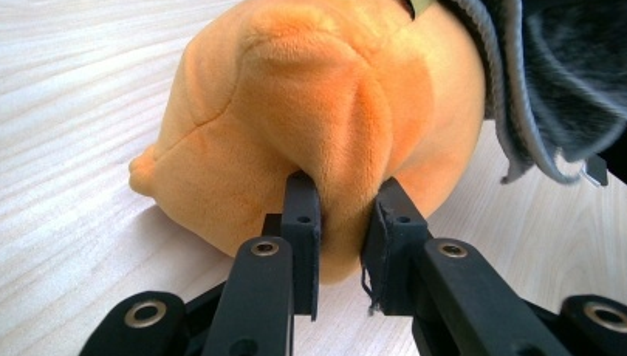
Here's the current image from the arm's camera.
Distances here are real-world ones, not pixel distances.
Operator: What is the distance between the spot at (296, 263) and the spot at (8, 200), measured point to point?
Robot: 13.2 centimetres
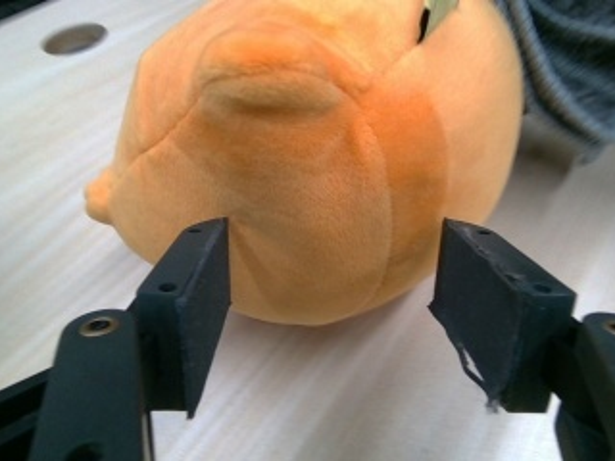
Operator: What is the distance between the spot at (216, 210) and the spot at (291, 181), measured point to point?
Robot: 2.1 centimetres
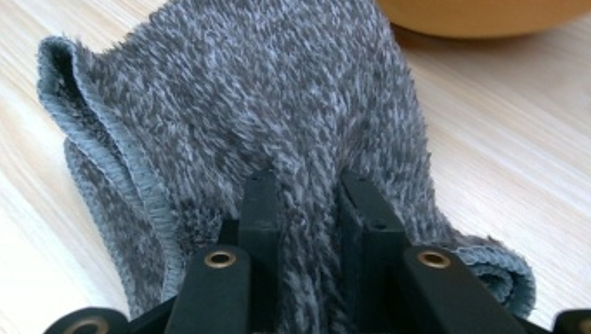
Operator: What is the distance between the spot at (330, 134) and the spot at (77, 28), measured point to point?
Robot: 18.1 centimetres
